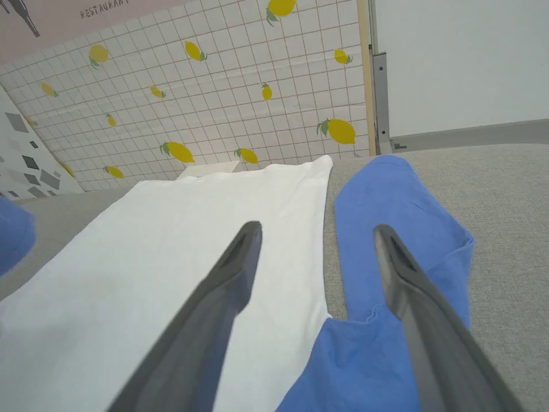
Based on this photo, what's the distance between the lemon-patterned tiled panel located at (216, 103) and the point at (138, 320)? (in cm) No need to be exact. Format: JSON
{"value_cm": 80}

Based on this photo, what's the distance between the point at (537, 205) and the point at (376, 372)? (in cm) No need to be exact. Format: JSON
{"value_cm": 23}

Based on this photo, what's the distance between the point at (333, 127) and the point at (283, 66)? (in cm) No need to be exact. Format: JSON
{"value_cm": 23}

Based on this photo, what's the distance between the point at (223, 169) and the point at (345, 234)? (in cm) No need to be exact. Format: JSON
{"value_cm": 81}

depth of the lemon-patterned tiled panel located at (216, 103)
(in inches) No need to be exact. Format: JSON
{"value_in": 37}

